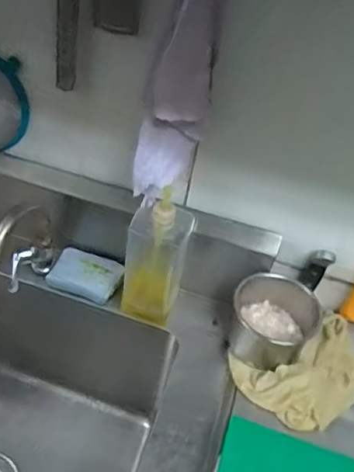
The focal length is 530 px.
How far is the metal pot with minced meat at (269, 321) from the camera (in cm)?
79.6
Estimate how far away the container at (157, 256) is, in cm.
79.4
